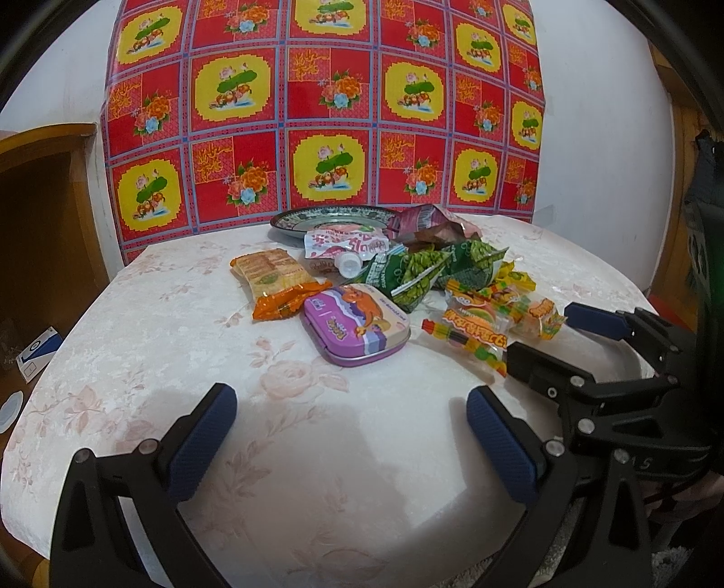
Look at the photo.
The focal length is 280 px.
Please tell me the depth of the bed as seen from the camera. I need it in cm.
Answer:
I can't spot any bed.
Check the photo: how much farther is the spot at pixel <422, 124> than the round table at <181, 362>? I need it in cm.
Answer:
Estimated 25 centimetres.
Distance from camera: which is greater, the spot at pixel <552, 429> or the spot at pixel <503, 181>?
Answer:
The farther one is the spot at pixel <503, 181>.
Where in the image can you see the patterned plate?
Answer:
<316, 219>
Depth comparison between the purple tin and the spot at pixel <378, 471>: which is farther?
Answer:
The purple tin is deeper.
